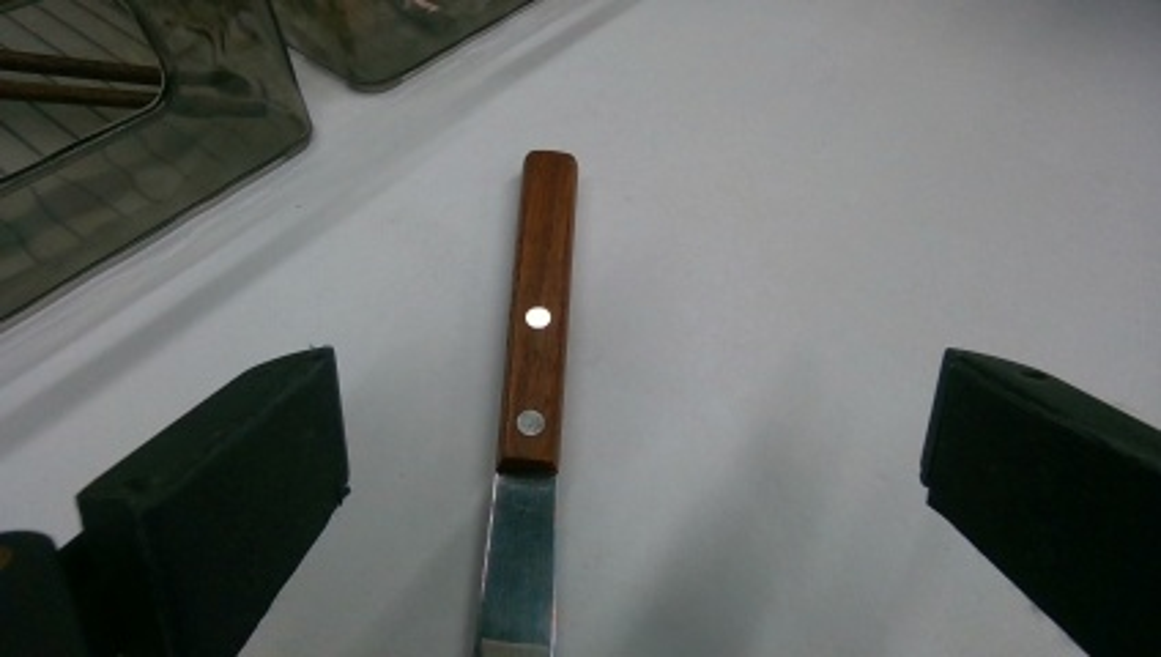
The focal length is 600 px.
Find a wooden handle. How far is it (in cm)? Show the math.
Position in the image: (543, 275)
Edges: (510, 311), (568, 314)
Span in pixels = sqrt((568 - 510)^2 + (314 - 311)^2) = 58 px
True span ≈ 1.4 cm
Distance from the camera = focal length * true span / span in pixels = 600 * 1.4 / 58 = 14.5 cm
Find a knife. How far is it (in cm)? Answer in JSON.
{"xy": [518, 600], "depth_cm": 11.3}
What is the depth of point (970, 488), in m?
0.079
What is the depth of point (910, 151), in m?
0.209
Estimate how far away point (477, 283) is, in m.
0.161
